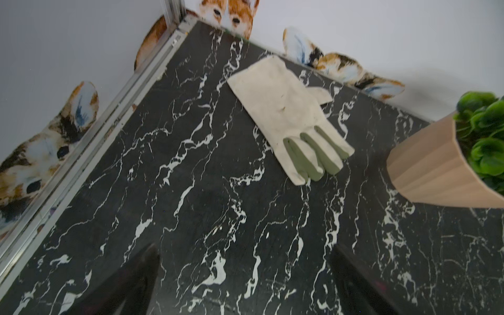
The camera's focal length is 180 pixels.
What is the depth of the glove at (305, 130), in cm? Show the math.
True size ~ 25.8 cm
Opposite edges: (260, 60), (334, 174)
Size in the image = sqrt((334 - 260)**2 + (174 - 60)**2) = 136 px
Depth = focal length * true size / size in the image = 180 * 25.8 / 136 = 34.1 cm
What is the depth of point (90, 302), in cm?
6.0
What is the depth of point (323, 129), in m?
0.341
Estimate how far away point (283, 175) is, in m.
0.314
